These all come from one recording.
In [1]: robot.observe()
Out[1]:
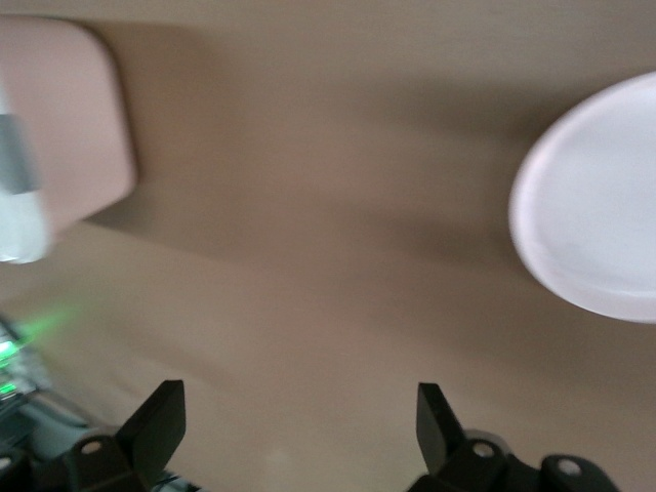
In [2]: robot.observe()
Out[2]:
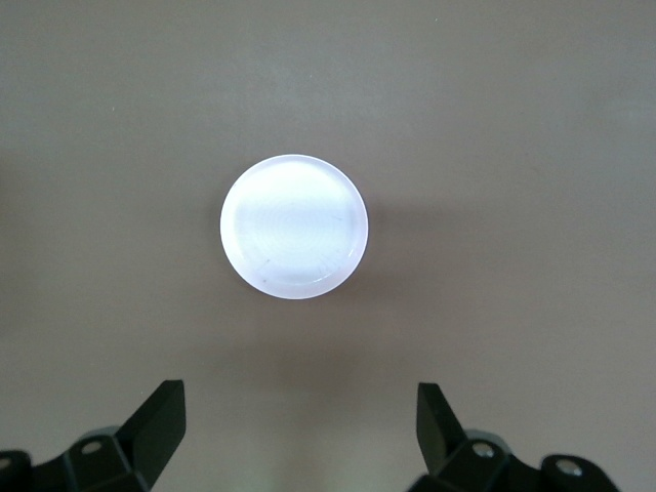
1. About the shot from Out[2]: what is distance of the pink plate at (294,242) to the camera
About 20.4 inches.
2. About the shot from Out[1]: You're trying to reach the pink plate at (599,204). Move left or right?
Right.
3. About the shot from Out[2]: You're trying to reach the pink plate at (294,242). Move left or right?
Left.
